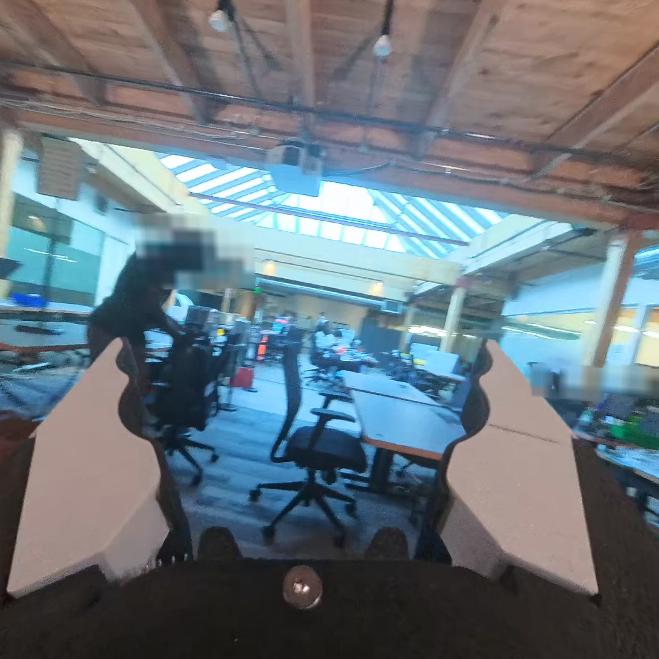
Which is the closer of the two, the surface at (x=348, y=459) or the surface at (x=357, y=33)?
surface at (x=348, y=459)

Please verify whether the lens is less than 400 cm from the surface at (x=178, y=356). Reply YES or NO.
YES

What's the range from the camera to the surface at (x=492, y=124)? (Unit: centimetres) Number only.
367

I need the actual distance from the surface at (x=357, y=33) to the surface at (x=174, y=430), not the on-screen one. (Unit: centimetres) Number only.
335

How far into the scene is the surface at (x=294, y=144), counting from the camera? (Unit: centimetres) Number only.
354

